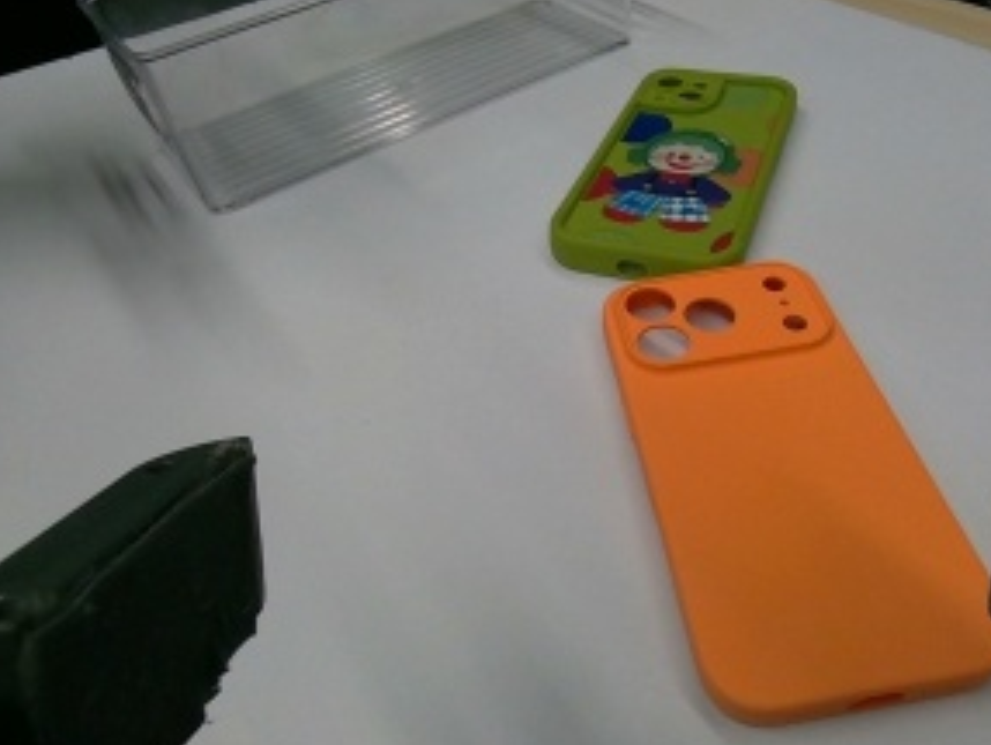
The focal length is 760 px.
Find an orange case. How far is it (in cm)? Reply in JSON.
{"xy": [829, 570], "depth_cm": 18.9}
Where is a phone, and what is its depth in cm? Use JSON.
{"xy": [667, 199], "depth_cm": 30.4}
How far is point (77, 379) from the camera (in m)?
0.284
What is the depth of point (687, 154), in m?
0.325
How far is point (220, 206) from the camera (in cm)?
35.2
